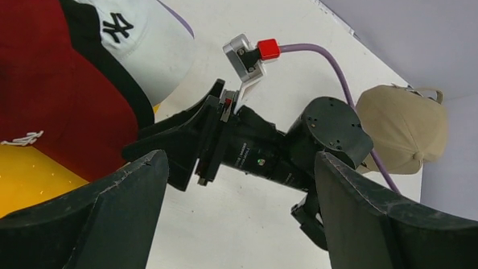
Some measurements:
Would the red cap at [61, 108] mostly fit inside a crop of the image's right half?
No.
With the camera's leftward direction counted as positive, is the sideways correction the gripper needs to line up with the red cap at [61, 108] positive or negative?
Positive.
